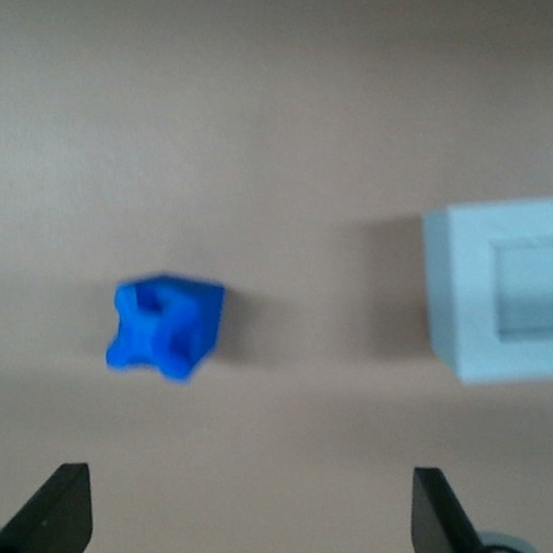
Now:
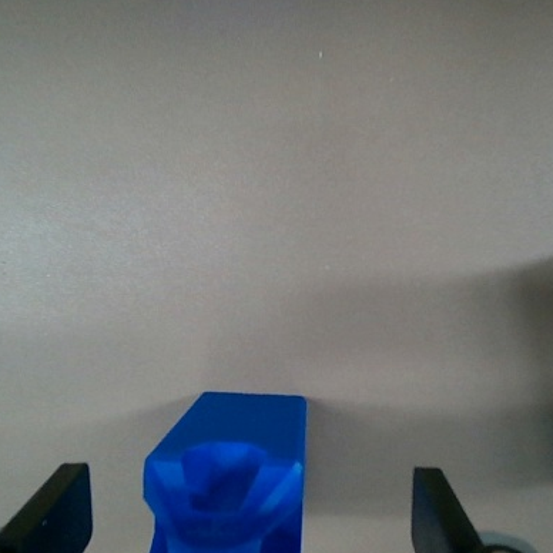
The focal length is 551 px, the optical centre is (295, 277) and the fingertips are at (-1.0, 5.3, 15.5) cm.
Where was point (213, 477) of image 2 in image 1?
[153, 302]
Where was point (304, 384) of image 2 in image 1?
[224, 275]
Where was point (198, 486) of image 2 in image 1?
[144, 305]
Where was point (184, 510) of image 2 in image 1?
[134, 311]
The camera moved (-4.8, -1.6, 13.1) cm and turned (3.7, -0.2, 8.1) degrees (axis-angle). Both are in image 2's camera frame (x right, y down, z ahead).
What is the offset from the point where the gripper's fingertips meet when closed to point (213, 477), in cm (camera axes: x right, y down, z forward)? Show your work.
Match in image 1: (153, 302)
Lens distortion: small
With the camera's turn undone = (153, 302) rotated by (-3.7, 0.2, -8.1) degrees = (162, 357)
Disparity in y = 357 − 477 = -120 px
Pixels from centre = 357 − 277 = 80 px
Depth = (focal length × move down − pixels from centre × move ahead) ÷ disparity = (551 × (-1.6) − 80 × 13.1) ÷ (-120) = (-881.6 − 1048) ÷ (-120) = -1929.6 ÷ (-120) = 16.1 cm
Right of the camera = (x − centre x) × depth ÷ focal length = (213 − 295) × 16.1 ÷ 551 = -2.4 cm
Down from the camera = (y − centre y) × depth ÷ focal length = (477 − 277) × 16.1 ÷ 551 = 5.8 cm
From the fingertips = (right, down, depth) − fingertips = (-2.4, 5.8, 16.1) − (-1.0, 5.3, 15.5) = (-1.4, 0.5, 0.6) cm
Would the fingertips close on that exact spot? maybe
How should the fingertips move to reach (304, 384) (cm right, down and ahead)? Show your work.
Match in image 1: (224, 275)
Lens distortion: small
With the camera's turn undone = (224, 275) rotated by (-3.7, 0.2, -8.1) degrees = (229, 320)
Disparity in x = 229 − 304 = -75 px
Pixels from centre = 229 − 295 = -66 px
Depth = (focal length × move right − pixels from centre × move ahead) ÷ disparity = (551 × (-4.8) − (-66) × 13.1) ÷ (-75) = (-2644.8 − (-864.6)) ÷ (-75) = -1780.2 ÷ (-75) = 23.7 cm
Right of the camera = (x − centre x) × depth ÷ focal length = (304 − 295) × 23.7 ÷ 551 = 0.4 cm
Down from the camera = (y − centre y) × depth ÷ focal length = (384 − 277) × 23.7 ÷ 551 = 4.6 cm
From the fingertips = (right, down, depth) − fingertips = (0.4, 4.6, 23.7) − (-1.0, 5.3, 15.5) = (1.4, -0.7, 8.2) cm
Would the fingertips close on that exact spot? no
